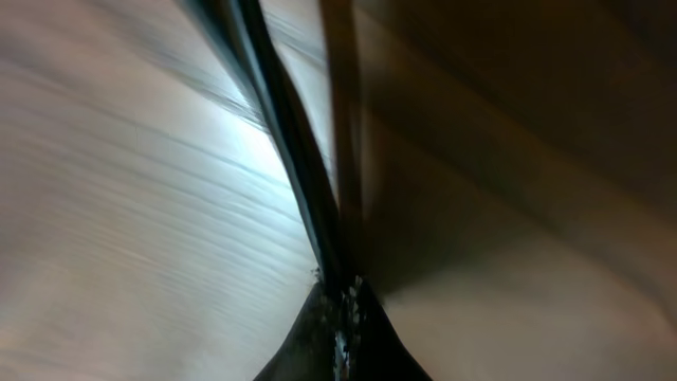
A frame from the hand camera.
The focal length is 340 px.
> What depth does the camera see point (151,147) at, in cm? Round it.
about 8 centimetres
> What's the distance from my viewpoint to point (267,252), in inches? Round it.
about 4 inches
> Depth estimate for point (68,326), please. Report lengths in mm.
about 151 millimetres
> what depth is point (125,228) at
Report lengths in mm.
about 96 millimetres
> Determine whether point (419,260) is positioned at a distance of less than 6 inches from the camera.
yes
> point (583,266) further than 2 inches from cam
yes
